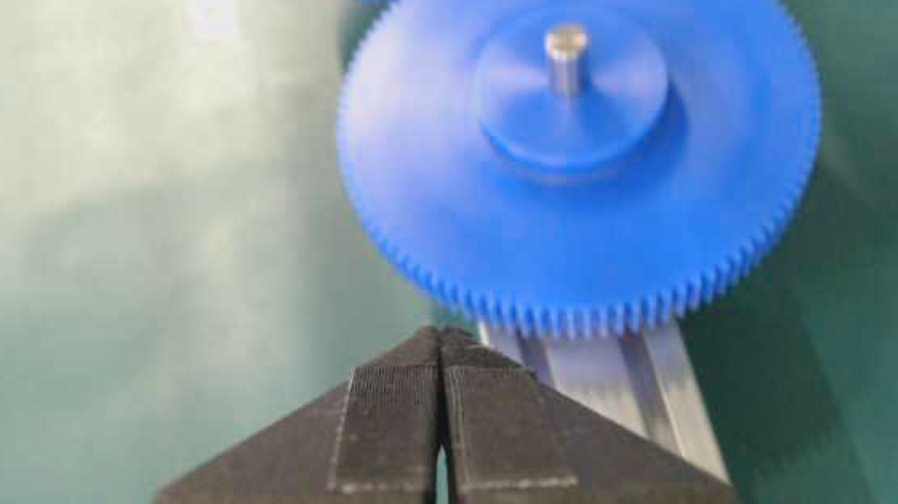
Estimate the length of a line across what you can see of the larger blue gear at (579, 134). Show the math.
Physical size ≈ 14.4 cm
Opposite edges: (338, 134), (818, 134)
Apparent size = 818 - 338 = 480 px
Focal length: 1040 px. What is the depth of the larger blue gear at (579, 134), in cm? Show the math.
Distance from the camera = focal length · physical size / apparent size = 1040 · 14.4 / 480 = 31.2 cm
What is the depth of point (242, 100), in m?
0.417
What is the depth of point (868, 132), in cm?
36.6
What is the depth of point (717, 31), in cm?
32.2
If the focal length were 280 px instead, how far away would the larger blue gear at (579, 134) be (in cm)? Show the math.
Distance from the camera = focal length · physical size / apparent size = 280 · 14.4 / 480 = 8.4 cm
